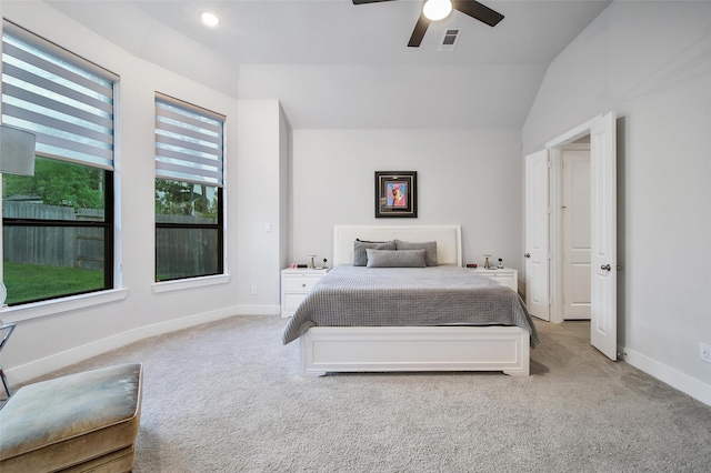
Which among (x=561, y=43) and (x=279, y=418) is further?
(x=561, y=43)

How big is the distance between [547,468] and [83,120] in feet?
13.7

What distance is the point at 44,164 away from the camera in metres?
2.47

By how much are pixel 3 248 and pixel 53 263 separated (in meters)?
0.35

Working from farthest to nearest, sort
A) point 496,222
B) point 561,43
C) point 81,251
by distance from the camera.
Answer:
point 496,222 → point 561,43 → point 81,251

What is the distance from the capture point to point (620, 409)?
6.07 ft

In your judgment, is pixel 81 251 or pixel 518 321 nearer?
pixel 518 321

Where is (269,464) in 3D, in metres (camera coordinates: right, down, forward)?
(-0.42, 1.10, 1.42)

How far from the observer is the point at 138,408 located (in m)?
1.34

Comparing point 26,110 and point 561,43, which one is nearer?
point 26,110

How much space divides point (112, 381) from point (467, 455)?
1.81 metres

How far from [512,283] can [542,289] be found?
1.28 feet

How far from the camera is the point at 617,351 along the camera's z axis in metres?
2.59

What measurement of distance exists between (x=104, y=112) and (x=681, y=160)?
4858 millimetres

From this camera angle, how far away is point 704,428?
1675 millimetres

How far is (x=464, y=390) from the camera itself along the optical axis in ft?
6.81

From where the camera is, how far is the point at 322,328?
2.27 metres

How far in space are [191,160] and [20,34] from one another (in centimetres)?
157

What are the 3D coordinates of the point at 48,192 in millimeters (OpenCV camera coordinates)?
(-2595, -371, 2488)

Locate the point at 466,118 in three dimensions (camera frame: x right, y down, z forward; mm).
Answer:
(1607, -1720, 4281)

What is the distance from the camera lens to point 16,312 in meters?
2.16

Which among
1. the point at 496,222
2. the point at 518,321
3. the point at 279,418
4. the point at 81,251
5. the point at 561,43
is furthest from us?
the point at 496,222

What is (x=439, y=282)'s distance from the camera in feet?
8.43
